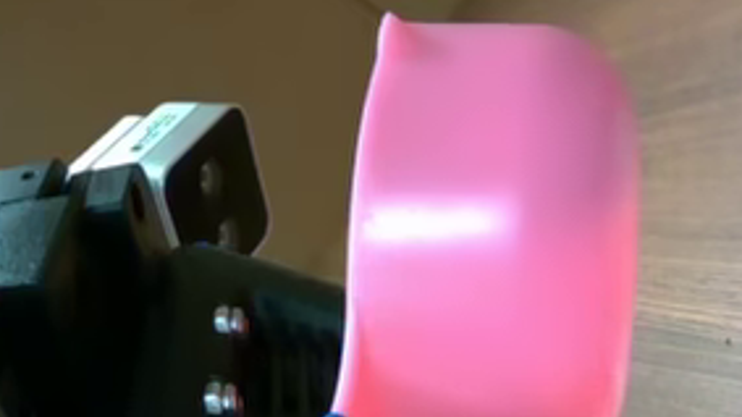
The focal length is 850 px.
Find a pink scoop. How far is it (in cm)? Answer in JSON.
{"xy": [496, 169], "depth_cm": 10.7}
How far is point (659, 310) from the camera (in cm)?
42.2
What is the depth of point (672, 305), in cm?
41.5
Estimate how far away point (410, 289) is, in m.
0.109
